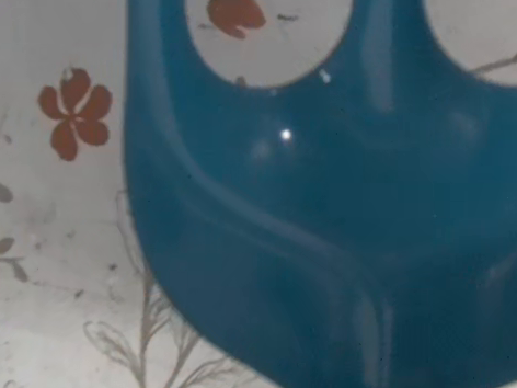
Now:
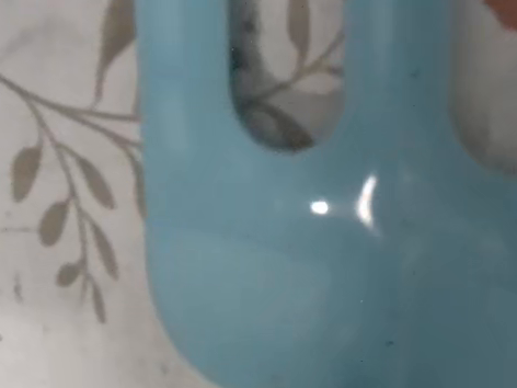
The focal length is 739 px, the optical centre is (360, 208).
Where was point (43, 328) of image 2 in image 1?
out of view
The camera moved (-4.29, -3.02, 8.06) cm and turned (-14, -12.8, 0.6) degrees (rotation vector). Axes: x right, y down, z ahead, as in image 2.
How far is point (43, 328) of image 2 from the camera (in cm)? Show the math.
In image 1: out of view, so can't triangulate
Estimated depth: about 10.9 cm
